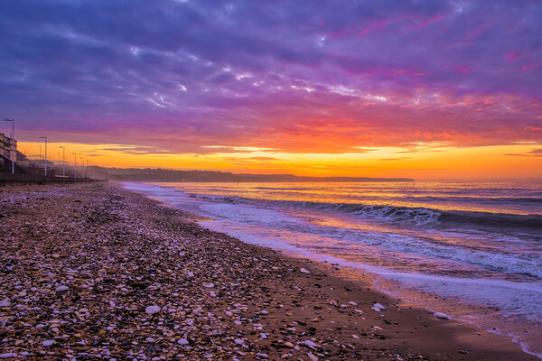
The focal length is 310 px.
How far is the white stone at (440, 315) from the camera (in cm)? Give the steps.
Endpoints: (433, 313), (449, 317)
Physical span ≈ 33.7 cm
Span in the image = √((449 − 433)² + (317 − 313)²) = 16 px
Depth = focal length × physical span ÷ span in the image = 310 × 33.7 ÷ 16 = 652.9 cm
